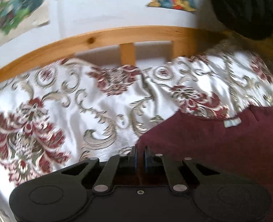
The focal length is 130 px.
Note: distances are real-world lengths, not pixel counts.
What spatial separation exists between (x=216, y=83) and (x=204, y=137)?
6.59 inches

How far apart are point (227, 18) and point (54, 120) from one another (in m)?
0.504

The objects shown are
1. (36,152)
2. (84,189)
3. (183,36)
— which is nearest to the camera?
(84,189)

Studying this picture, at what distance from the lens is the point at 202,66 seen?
0.363m

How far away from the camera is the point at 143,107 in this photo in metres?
0.268

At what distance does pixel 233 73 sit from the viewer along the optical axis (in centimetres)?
31.8

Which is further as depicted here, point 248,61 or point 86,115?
point 248,61

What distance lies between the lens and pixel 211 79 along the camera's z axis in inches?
12.04

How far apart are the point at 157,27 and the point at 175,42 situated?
0.291ft

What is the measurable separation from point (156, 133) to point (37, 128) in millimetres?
215

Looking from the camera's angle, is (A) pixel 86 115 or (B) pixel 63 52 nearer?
(A) pixel 86 115

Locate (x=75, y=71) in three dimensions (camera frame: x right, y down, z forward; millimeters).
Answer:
(-165, -109, 331)

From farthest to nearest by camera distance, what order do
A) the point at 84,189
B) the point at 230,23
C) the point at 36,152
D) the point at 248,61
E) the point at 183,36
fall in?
the point at 183,36
the point at 248,61
the point at 230,23
the point at 36,152
the point at 84,189

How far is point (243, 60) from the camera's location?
1.041ft

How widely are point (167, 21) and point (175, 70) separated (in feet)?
0.760

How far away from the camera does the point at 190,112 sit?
0.796 feet

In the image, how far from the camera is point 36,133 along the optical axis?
0.193 meters

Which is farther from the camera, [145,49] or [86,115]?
[145,49]

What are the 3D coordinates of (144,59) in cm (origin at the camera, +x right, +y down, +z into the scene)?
(2.7, -17.6, 44.3)

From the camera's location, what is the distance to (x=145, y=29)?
1.230 feet

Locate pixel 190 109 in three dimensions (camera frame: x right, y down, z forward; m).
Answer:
(0.105, -0.004, 0.246)

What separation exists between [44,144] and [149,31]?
0.417 metres

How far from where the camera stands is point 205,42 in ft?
1.465
